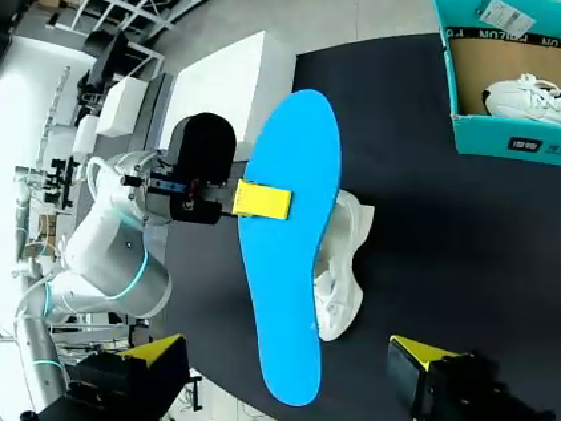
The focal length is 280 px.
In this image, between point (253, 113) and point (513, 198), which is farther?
point (253, 113)

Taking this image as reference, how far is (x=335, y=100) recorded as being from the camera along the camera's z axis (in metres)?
0.609

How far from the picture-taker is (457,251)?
41.6cm

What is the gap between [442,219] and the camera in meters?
0.442

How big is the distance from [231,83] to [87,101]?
3461 millimetres

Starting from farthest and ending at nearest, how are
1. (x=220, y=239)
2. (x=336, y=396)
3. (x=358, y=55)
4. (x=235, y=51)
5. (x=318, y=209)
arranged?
(x=220, y=239) > (x=235, y=51) > (x=358, y=55) > (x=336, y=396) > (x=318, y=209)

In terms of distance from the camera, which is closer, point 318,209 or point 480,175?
point 318,209

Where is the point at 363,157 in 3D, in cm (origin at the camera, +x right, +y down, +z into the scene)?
(16.9, -11.2, 55.2)

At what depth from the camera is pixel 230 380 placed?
69.1cm

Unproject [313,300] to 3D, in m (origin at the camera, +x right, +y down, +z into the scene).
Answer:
(0.023, 0.062, 0.186)

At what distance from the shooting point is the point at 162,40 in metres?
3.364

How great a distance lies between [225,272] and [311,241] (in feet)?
1.986

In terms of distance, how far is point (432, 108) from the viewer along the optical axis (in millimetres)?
472

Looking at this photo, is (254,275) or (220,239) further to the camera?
(220,239)

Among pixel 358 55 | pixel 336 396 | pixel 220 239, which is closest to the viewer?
pixel 336 396

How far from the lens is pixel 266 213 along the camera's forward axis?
0.651 feet

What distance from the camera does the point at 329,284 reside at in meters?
0.434

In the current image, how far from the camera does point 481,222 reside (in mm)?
396

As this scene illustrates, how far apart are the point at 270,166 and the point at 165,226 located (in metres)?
0.865

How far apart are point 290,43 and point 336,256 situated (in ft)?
6.240

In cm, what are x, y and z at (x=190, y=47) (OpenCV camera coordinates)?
(-103.7, -191.9, 272.9)

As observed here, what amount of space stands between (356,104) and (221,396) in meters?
2.125

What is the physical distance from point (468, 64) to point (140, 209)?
2.086 feet
